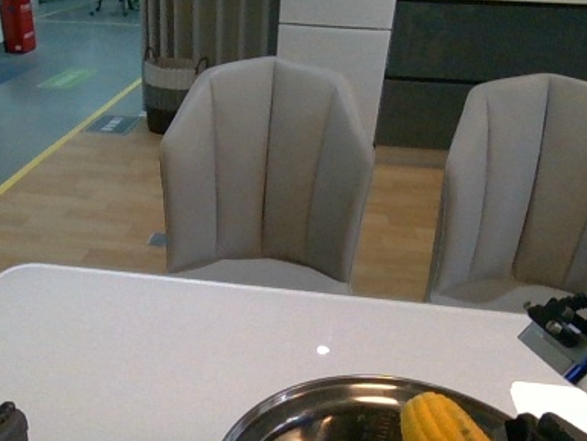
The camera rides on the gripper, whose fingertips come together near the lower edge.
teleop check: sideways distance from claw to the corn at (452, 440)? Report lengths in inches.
Right 4.2 inches

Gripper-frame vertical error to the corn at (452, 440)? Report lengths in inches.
Down 5.5 inches

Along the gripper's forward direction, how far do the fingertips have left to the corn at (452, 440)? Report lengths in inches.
Approximately 5.7 inches

